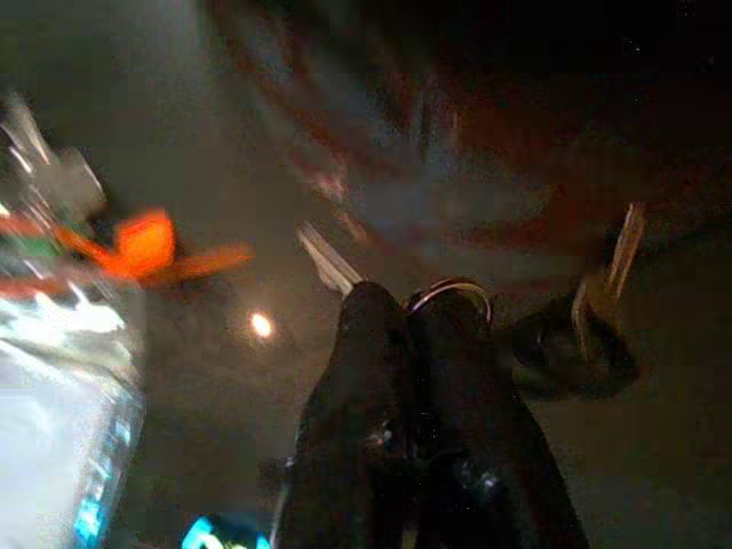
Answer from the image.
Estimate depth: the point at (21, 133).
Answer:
5.4 in
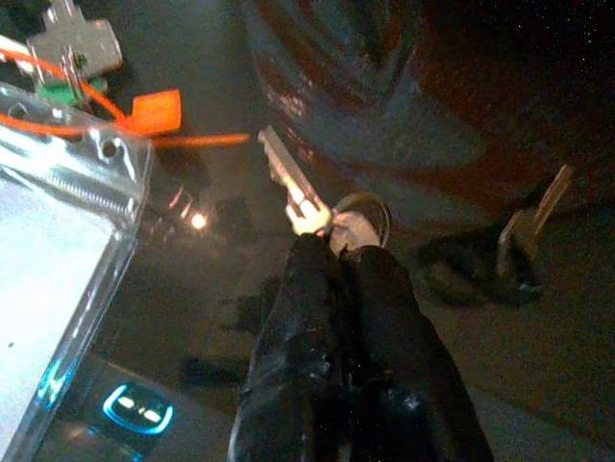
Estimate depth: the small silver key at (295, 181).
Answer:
4.6 in
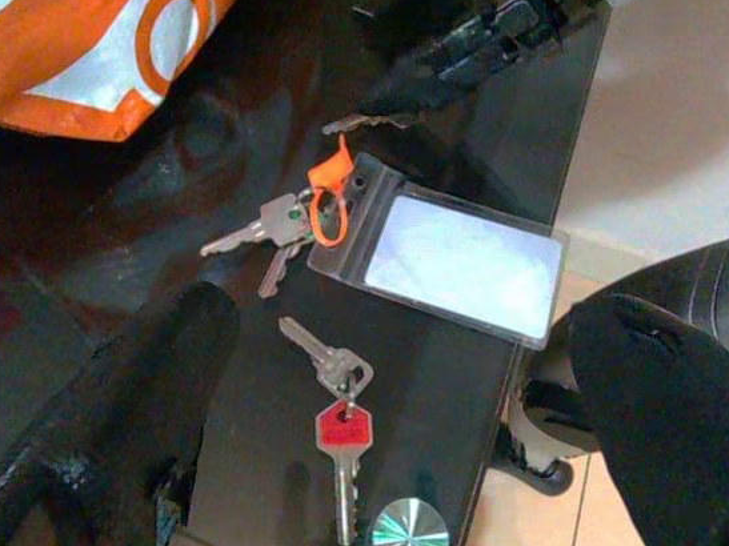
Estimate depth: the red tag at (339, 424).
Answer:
8.5 in
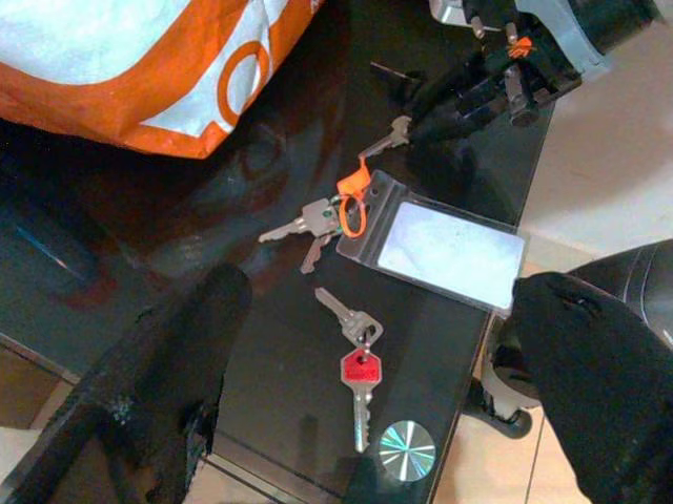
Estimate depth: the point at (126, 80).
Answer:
9.4 in
